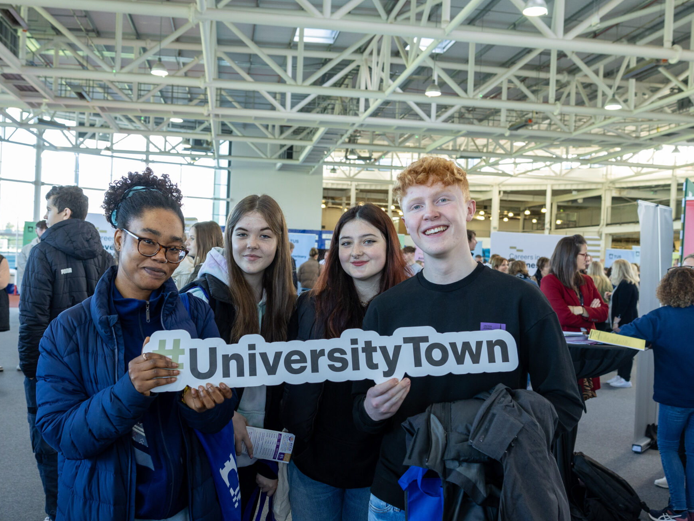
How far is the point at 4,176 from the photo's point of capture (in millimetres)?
16185

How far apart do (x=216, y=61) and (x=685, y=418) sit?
10.3m

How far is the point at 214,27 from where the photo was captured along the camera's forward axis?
27.9 ft

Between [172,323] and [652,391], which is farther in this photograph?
[652,391]

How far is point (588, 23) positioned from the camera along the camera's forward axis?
283 inches

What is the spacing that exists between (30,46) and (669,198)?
78.1ft

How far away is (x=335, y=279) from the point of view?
182 centimetres

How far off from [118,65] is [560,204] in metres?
26.8

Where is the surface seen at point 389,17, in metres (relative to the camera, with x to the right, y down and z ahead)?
(0.64, -3.78, 8.86)

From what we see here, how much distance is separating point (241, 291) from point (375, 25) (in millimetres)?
6062

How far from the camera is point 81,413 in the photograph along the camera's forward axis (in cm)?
117

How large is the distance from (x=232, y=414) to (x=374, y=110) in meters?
10.9

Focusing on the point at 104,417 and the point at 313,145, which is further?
the point at 313,145

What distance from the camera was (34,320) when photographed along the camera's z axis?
8.98 feet

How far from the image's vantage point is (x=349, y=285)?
1818 mm

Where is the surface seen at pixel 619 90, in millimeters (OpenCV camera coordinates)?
(6558, -4101, 14158)

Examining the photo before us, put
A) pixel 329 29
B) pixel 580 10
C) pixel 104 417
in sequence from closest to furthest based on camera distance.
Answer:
pixel 104 417, pixel 329 29, pixel 580 10

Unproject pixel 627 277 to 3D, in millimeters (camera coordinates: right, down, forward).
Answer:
(3471, 216, 7234)

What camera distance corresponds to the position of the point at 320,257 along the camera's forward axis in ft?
34.7

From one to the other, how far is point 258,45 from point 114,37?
9.52ft

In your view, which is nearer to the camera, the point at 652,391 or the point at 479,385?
the point at 479,385

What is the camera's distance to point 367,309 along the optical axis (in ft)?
5.14

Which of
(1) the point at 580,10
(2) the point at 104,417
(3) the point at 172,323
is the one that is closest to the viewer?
(2) the point at 104,417
